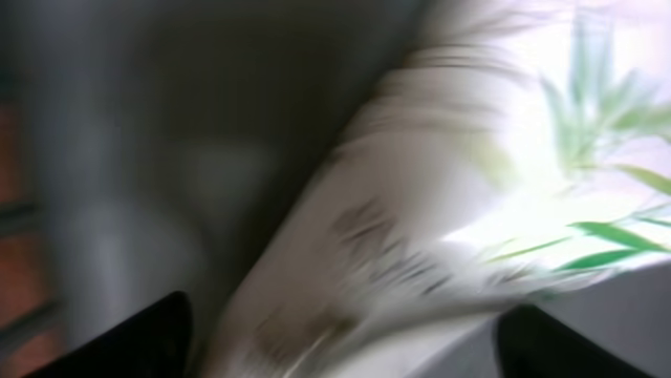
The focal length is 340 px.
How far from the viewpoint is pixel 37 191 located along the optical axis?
97 millimetres

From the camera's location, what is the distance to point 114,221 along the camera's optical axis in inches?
4.28

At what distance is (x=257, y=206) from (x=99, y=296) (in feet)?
0.226

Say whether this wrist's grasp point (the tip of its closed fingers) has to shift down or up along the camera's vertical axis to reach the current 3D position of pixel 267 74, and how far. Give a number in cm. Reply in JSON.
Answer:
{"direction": "up", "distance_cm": 6.4}

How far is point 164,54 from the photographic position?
0.297 ft

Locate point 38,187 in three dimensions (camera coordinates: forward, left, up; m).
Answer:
(0.097, 0.086, 0.001)

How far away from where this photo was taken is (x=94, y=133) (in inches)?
3.88

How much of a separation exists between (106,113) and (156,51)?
0.079 feet

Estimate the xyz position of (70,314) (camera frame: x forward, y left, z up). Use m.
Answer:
(0.116, 0.091, -0.043)

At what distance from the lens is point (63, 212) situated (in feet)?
0.341

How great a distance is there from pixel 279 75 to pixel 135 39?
1.54 inches

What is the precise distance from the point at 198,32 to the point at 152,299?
0.090 m

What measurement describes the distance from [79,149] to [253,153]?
5.2cm

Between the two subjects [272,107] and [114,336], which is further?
[272,107]

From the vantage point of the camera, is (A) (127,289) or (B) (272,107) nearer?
(B) (272,107)

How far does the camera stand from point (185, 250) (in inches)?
4.33

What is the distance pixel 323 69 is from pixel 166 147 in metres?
0.051

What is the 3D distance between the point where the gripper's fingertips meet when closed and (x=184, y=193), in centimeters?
5.6

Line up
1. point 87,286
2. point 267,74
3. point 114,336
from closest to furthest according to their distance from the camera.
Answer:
point 114,336
point 267,74
point 87,286

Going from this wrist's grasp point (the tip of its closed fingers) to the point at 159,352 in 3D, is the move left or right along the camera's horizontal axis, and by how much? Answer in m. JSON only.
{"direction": "left", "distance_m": 0.041}

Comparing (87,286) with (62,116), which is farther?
(87,286)

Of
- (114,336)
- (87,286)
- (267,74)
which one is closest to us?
(114,336)

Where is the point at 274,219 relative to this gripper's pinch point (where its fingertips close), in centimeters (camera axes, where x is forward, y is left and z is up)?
(0.9, 1.8, 2.5)

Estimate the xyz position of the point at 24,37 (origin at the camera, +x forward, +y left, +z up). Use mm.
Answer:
(85, 79, 38)

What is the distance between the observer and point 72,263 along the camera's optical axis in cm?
11.1

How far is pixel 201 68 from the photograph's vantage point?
0.091 meters

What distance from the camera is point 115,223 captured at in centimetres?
10.9
